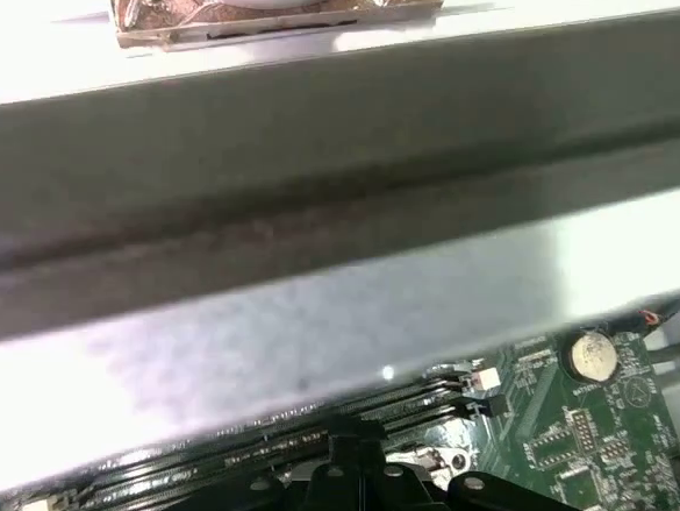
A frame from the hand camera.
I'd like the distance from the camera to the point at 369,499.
Maybe 10.9 centimetres.
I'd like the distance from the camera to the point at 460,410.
Maybe 17.5 centimetres.
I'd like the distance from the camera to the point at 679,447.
Maybe 19.3 centimetres.
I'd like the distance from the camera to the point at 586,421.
Maybe 18.8 centimetres.
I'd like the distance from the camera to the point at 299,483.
Maybe 11.0 centimetres.
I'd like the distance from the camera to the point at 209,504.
Maybe 9.6 centimetres.
